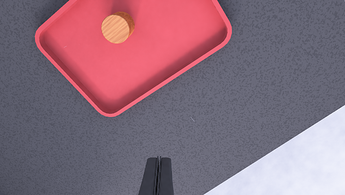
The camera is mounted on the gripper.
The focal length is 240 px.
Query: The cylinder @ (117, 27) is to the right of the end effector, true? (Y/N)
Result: N
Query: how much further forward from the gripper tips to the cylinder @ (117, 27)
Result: Approx. 6.9in.
